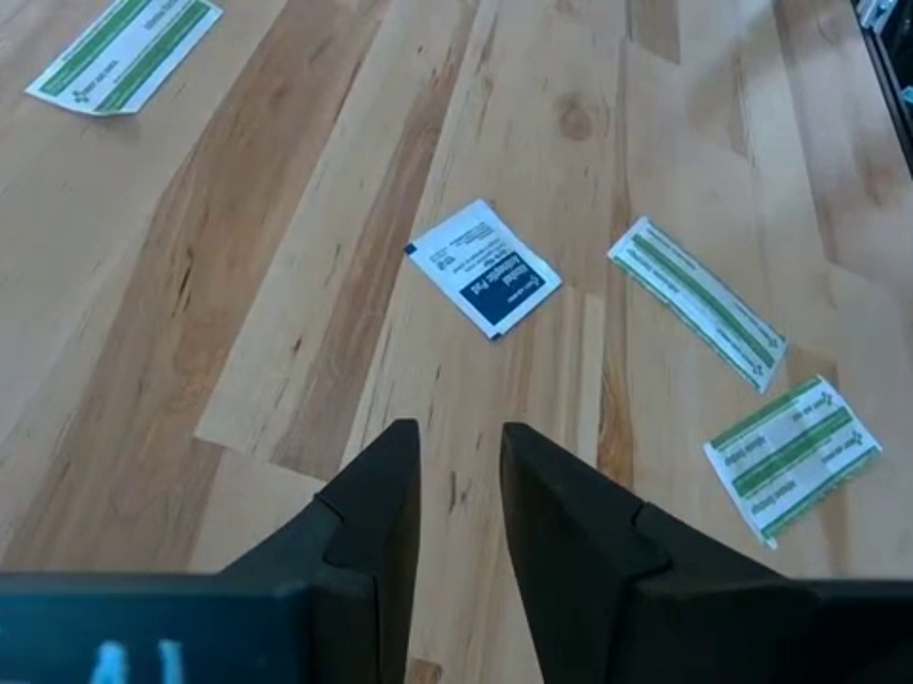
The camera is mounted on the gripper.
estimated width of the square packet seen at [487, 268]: 2 in
